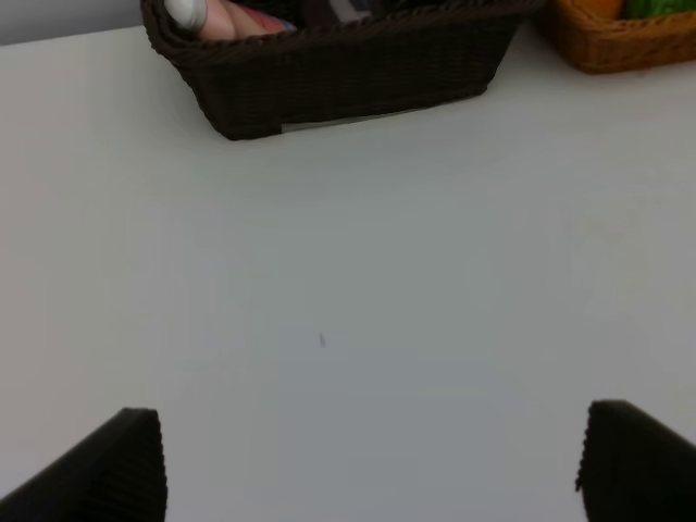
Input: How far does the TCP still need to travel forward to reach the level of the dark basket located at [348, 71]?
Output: 40.7 centimeters
